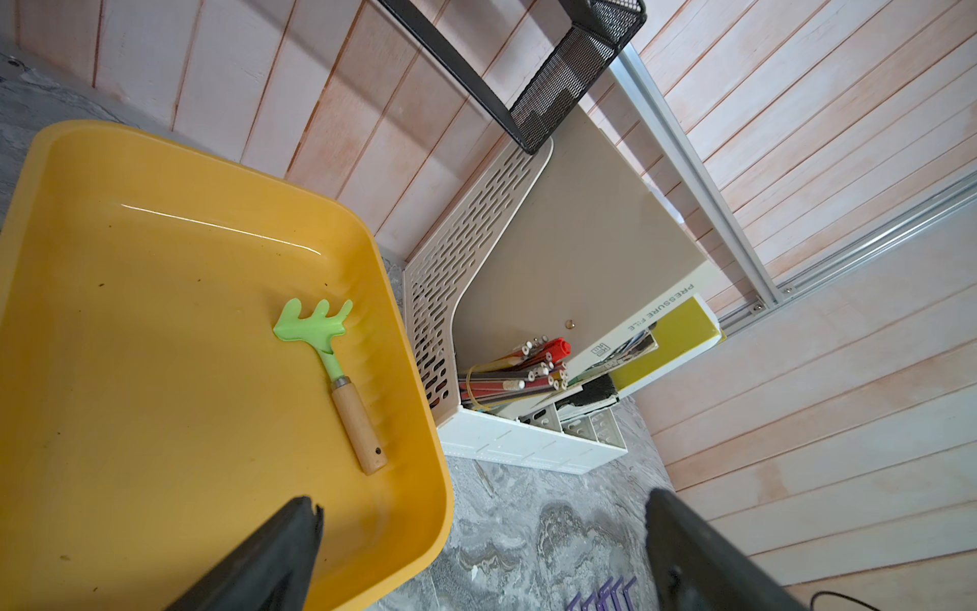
My fingers vs the wooden handle seen at (371, 454): how far apart, left to right?
left 96 millimeters
What is the projected distance from the fingertips to the wooden handle seen at (371, 454) along the approach direction?
155 millimeters
